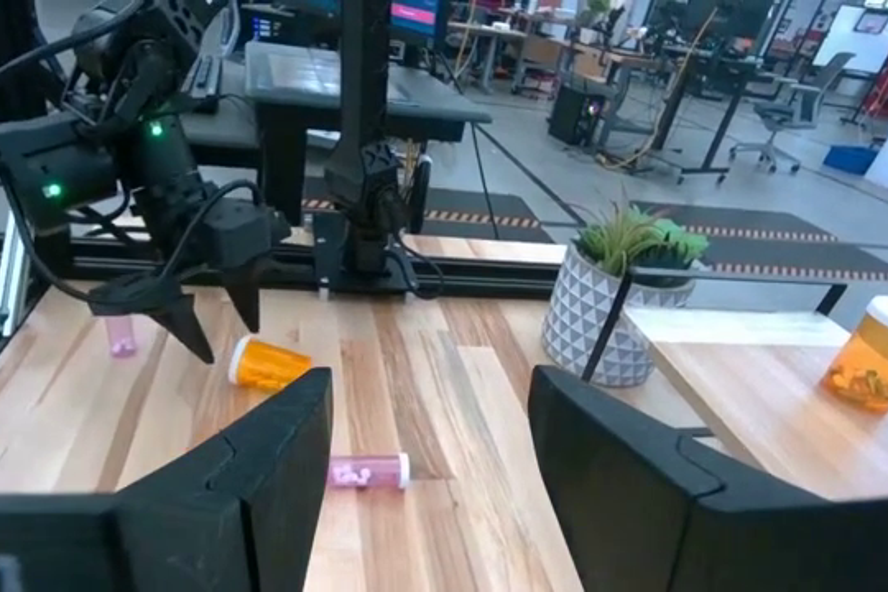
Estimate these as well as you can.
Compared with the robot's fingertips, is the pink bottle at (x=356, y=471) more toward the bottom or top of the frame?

The pink bottle at (x=356, y=471) is closer to the bottom edge than the robot's fingertips.

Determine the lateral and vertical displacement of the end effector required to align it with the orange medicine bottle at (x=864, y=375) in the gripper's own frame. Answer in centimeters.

The sideways and vertical offset from the gripper's axis to the orange medicine bottle at (x=864, y=375) is 30.2 cm right and 11.6 cm down.

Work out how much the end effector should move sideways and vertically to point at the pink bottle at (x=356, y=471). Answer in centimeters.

Lining up the fingers on the pink bottle at (x=356, y=471) means moving them 3.6 cm left and 22.3 cm down.

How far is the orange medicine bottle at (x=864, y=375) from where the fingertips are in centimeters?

Measured from the fingertips, the orange medicine bottle at (x=864, y=375) is 38.7 cm away.

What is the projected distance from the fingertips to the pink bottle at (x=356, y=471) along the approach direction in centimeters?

The remaining forward travel before the fingers are even with the pink bottle at (x=356, y=471) is 25.3 cm.

